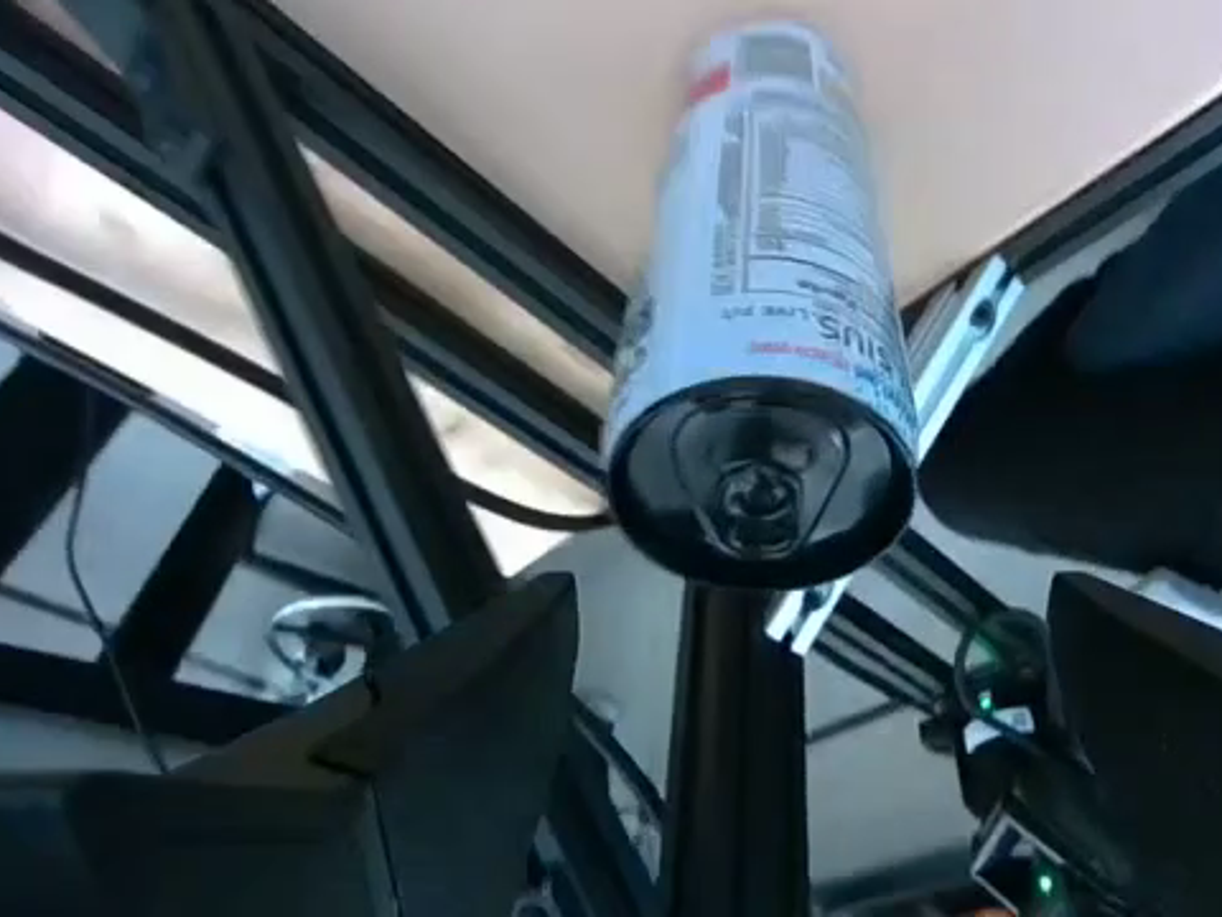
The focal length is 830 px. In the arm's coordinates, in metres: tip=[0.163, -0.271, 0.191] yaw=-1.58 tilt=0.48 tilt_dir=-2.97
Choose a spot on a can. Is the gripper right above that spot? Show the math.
Can: at (749, 495)
Where the gripper would land: (784, 440)
Offset right in the picture: about -0.006 m
Offset up in the picture: about -0.009 m
Picture right, in the arm's axes = (cos(yaw), sin(yaw)) = (cos(-1.58), sin(-1.58)) = (-0.009, -1.000)
Picture up, in the arm's axes = (-sin(yaw), cos(yaw)) = (1.000, -0.009)
Move = offset right * picture right + offset up * picture up = -0.006 * (-0.009, -1.000) + (-0.009) * (1.000, -0.009) = (-0.009, 0.006) m
New position = tip + move = (0.163, -0.271) + (-0.009, 0.006) = (0.154, -0.265) m
Length of the move = sqrt((-0.009)^2 + 0.006^2) = 0.011 m
Lined up (within 0.02 m)? 0.011 < 0.02, so yes
